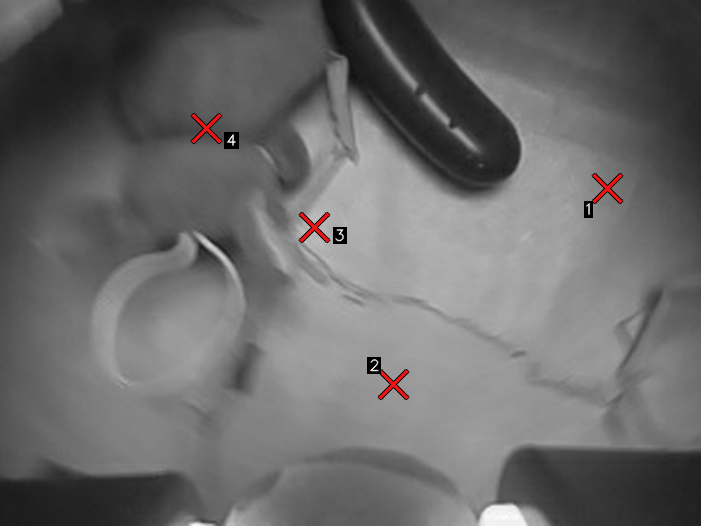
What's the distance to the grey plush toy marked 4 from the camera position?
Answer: Its depth is about 21.2 cm.
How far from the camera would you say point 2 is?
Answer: Depth: 22.8 cm.
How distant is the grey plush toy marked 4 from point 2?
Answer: Around 9.2 cm, point to point.
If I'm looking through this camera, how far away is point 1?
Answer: I'd estimate 23.6 cm.
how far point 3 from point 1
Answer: They're about 9.1 cm apart.
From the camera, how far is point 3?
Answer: Looks like 22.9 cm.
